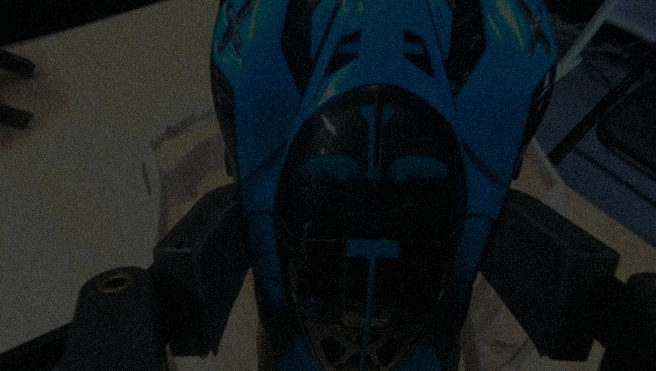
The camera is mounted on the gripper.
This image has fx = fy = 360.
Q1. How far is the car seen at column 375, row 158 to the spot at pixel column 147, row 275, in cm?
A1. 5 cm

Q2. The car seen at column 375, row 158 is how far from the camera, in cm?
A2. 7 cm

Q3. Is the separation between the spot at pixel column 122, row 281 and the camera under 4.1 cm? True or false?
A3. false

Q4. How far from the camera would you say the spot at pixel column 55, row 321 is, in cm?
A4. 31 cm

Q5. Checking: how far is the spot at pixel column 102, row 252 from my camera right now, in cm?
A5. 35 cm

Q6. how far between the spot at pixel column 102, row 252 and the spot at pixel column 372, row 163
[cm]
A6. 36 cm

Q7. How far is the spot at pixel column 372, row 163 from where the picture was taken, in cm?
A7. 7 cm

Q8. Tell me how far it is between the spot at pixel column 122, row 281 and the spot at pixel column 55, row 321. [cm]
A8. 33 cm

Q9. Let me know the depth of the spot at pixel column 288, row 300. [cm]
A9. 9 cm

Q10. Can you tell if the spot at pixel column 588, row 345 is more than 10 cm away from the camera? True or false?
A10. false

